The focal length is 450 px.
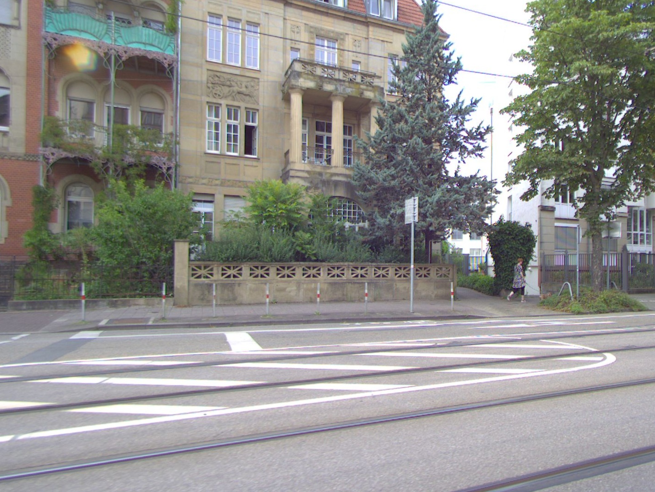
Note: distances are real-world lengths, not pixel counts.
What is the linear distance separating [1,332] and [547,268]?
26886 mm

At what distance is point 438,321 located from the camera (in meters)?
11.4

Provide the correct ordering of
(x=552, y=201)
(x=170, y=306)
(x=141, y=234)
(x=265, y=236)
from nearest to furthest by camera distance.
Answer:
1. (x=170, y=306)
2. (x=141, y=234)
3. (x=265, y=236)
4. (x=552, y=201)

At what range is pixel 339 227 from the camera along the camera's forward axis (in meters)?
18.3

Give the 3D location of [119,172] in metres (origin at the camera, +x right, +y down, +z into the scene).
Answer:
(-7.83, -2.65, 18.08)

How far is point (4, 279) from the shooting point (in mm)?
16042

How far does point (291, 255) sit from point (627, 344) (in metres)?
11.5

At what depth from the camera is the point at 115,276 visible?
1462 centimetres

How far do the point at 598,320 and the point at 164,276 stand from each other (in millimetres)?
12809

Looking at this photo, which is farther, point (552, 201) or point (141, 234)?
point (552, 201)

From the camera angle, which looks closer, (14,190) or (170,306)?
(170,306)

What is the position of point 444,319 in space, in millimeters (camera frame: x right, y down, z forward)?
(3194, 1925, 12138)

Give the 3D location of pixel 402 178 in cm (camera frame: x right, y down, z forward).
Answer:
(311, -265, 1852)

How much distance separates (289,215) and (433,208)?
557 cm

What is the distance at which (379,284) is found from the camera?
1731cm

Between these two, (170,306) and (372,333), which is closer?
(372,333)

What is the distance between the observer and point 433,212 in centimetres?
1656

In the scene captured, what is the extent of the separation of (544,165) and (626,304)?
18.9 feet

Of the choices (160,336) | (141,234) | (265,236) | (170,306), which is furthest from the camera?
(265,236)

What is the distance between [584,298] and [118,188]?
16.9 meters

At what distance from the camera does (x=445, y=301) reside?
625 inches

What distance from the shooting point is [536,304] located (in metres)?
15.6

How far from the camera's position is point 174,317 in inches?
471
